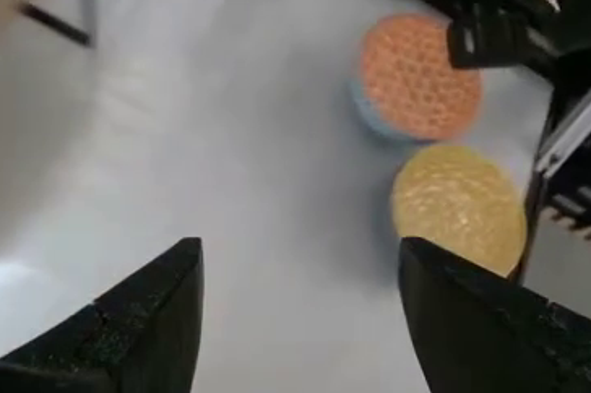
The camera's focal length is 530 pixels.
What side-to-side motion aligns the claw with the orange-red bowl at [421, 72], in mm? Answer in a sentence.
Seen from the wrist camera, the orange-red bowl at [421, 72] is offset from the fingertips by 134 millimeters to the right.

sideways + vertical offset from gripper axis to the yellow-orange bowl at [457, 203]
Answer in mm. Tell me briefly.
Move 158 millimeters to the right and 120 millimeters down.

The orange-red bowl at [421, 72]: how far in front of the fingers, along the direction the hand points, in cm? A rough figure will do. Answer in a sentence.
Depth-wise, along the approach, the orange-red bowl at [421, 72] lies in front of the fingers by 36 centimeters.

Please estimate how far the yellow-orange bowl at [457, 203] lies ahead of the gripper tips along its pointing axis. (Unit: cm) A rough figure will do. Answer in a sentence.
In the pointing direction, the distance still to close between the jaws and the yellow-orange bowl at [457, 203] is 31 centimeters.

